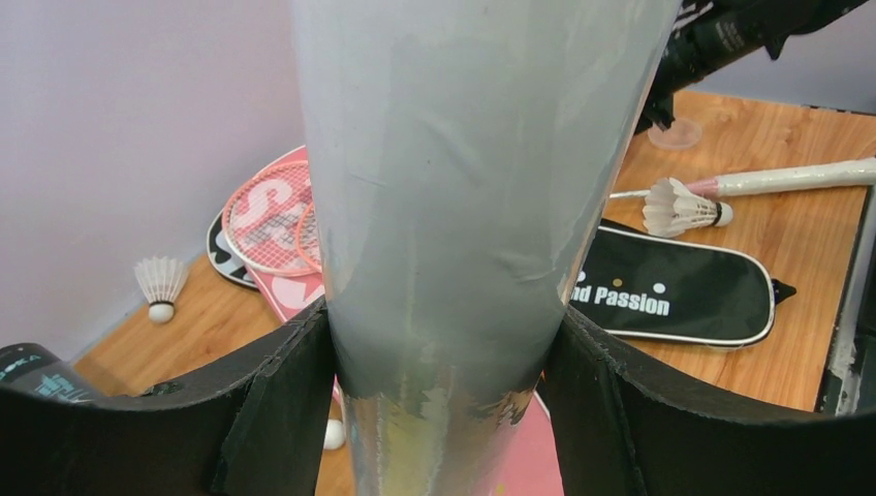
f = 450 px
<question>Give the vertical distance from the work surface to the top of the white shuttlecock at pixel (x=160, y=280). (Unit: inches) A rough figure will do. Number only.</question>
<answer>2</answer>
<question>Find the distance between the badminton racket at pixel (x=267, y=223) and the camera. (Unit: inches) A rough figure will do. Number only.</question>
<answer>23</answer>
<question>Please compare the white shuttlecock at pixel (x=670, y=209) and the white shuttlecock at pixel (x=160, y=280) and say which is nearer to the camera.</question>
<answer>white shuttlecock at pixel (x=670, y=209)</answer>
